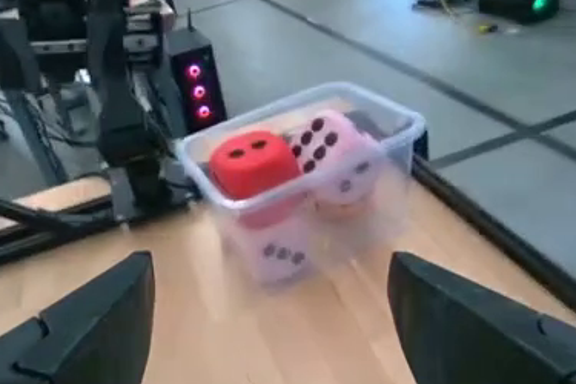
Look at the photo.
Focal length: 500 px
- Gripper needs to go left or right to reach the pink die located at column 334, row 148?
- Right, I think.
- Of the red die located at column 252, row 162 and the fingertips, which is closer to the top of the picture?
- The red die located at column 252, row 162 is nearer the top of the picture than the fingertips.
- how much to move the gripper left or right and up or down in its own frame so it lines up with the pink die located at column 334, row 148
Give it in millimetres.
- The gripper should go 99mm right and 91mm down.
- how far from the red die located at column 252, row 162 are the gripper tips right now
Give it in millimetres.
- Distance is 414mm.
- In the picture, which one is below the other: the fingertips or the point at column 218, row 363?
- In the picture, the point at column 218, row 363 is below the fingertips.
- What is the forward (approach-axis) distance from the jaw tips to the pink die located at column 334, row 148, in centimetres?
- About 41.9cm.
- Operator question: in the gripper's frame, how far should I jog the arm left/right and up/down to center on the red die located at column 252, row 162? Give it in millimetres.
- You'd move 12mm right and 101mm down.
